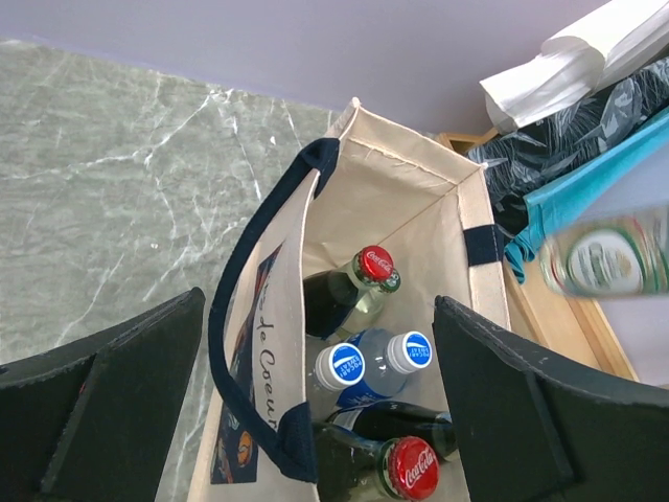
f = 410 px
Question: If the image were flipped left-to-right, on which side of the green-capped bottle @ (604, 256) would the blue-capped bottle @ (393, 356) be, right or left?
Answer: right

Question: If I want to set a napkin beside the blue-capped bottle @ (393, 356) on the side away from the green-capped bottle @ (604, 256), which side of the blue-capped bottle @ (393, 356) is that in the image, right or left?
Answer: left

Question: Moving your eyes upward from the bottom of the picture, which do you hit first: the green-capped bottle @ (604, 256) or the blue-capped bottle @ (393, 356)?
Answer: the blue-capped bottle

